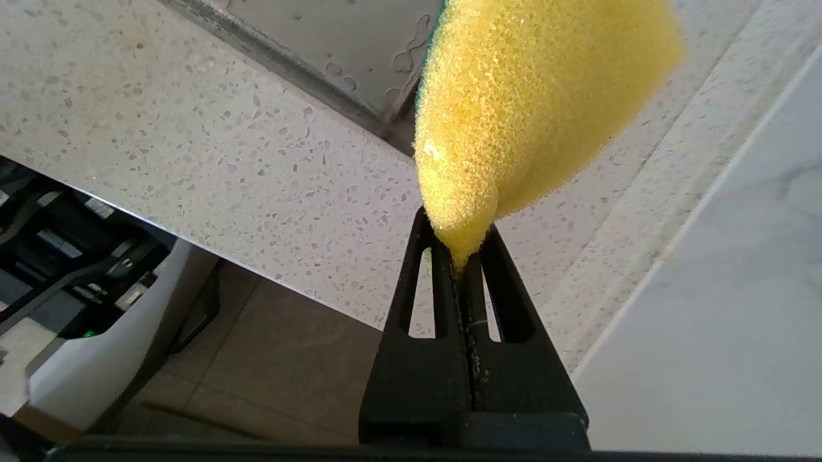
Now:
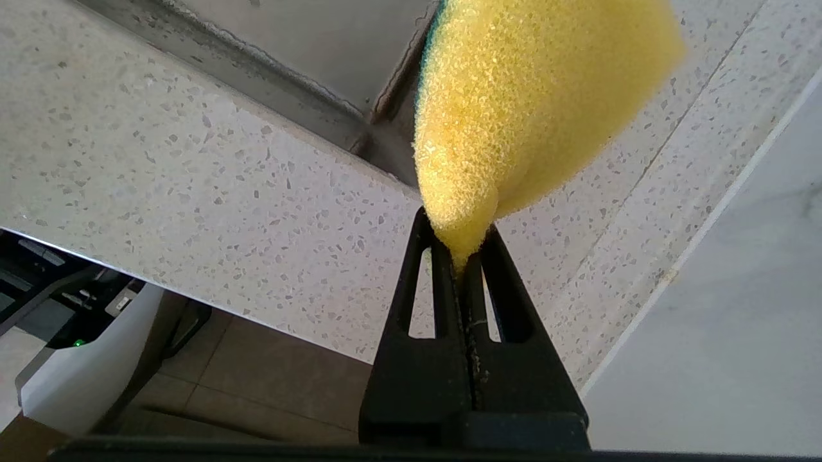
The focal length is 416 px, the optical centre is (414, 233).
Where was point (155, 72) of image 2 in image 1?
[216, 56]
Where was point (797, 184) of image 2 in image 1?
[776, 171]
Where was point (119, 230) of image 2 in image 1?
[173, 195]
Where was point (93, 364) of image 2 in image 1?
[101, 356]
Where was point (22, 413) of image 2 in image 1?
[29, 402]
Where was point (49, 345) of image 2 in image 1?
[60, 336]
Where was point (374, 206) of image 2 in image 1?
[398, 184]
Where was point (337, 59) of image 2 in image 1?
[360, 62]
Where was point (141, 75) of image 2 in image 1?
[204, 58]
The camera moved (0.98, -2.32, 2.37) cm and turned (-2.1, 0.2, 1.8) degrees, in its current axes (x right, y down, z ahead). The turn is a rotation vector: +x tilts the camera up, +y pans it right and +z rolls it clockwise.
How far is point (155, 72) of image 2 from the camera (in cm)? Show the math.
Same point in image 1: (216, 56)
Lens distortion: small
With the camera's turn undone = (216, 56) rotated by (2.1, -0.2, -1.8) degrees = (205, 44)
Parallax in x = 205 - 155 = 50 px
Pixels from centre = 205 - 414 = -209 px
Depth = (focal length * move right - pixels from centre * move ahead) / parallax = (416 * 0.98 - (-209) * 2.37) / 50 = (407.68 - (-495.33)) / 50 = 903.01 / 50 = 18.1 cm
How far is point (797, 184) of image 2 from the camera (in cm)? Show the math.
Same point in image 1: (776, 171)
Lens distortion: small
With the camera's turn undone = (776, 171) rotated by (2.1, -0.2, -1.8) degrees = (773, 144)
Parallax in y = 144 - 184 = -40 px
Pixels from centre = 144 - 233 = -89 px
Depth = (focal length * move down - pixels from centre * move ahead) / parallax = (416 * (-2.32) - (-89) * 2.37) / (-40) = (-965.12 - (-210.93)) / (-40) = -754.19 / (-40) = 18.9 cm
